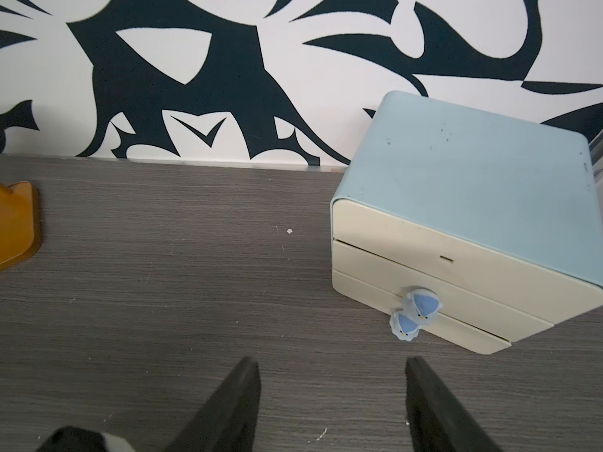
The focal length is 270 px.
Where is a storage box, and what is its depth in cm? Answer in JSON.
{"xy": [465, 212], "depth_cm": 17.3}
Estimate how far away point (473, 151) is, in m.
0.204
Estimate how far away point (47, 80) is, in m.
0.363
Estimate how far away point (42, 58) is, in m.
0.341
